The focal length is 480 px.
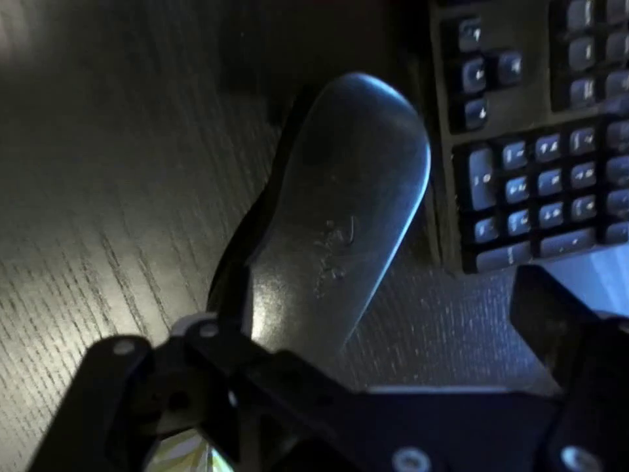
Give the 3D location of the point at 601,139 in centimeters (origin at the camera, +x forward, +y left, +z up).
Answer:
(26.6, -15.4, 5.2)

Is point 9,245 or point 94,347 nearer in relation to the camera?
point 94,347

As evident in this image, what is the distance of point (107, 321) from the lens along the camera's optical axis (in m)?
0.257

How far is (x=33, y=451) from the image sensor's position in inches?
10.46

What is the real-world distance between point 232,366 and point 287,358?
0.040 feet

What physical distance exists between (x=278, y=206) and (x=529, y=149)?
141mm

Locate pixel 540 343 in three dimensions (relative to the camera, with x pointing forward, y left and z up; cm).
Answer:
(14.7, -6.7, -3.2)

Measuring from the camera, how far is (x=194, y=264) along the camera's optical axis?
0.262 metres

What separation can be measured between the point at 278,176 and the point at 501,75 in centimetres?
12.4

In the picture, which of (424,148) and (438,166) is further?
(438,166)

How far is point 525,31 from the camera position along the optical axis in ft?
0.815

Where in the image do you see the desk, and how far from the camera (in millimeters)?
(37, 216), 234 millimeters

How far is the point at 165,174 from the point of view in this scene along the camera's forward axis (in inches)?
9.64

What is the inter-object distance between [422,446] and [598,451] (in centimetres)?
2.6

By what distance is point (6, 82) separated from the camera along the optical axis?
216 millimetres

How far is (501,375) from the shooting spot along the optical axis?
0.340 metres

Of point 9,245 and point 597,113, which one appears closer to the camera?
point 9,245

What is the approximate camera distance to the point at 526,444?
8.4 centimetres

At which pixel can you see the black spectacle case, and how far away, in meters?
(341, 196), 0.227 meters
